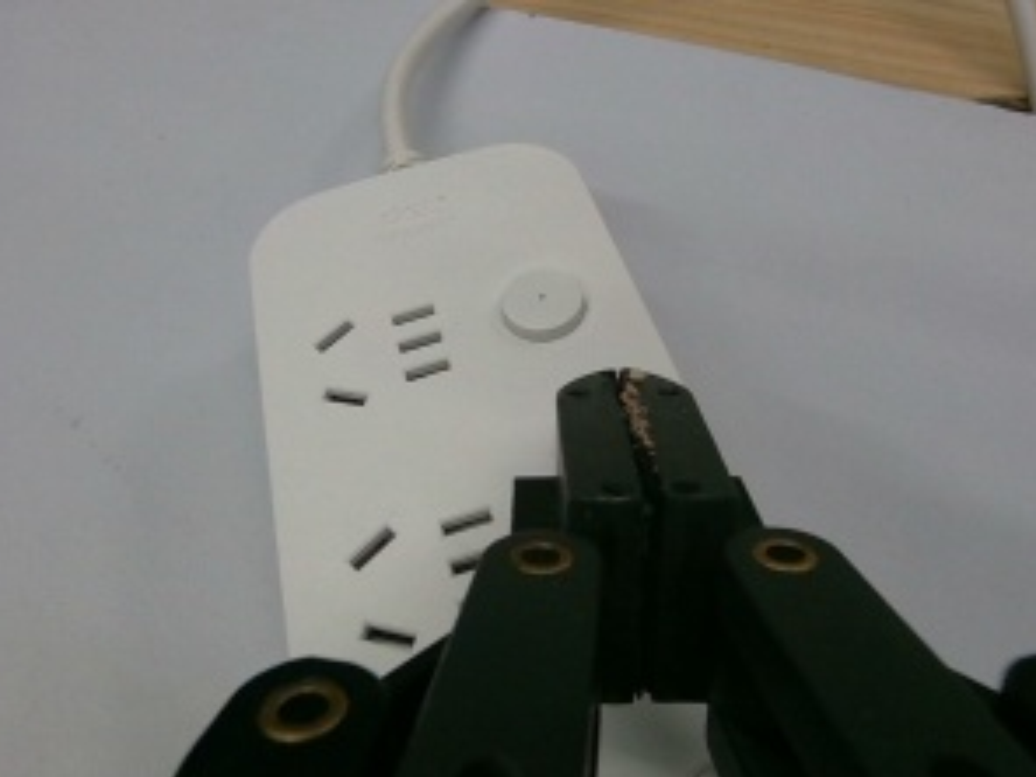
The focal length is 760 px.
* **the round button distance from viewpoint:** 13.1 cm.
* **the round button span across:** 1.4 cm.
